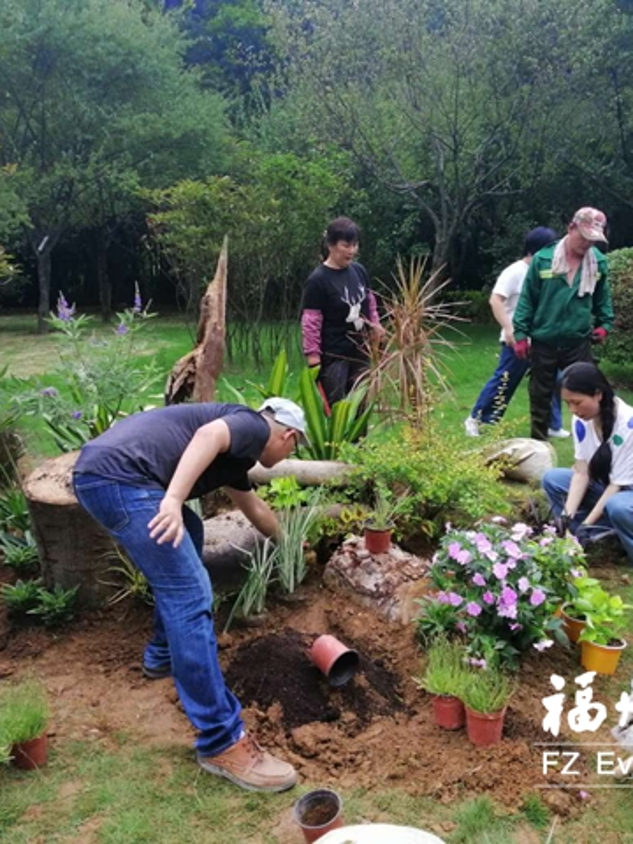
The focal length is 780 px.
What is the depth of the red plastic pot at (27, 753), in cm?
279.9
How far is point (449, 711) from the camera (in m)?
2.910
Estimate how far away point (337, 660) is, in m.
3.182
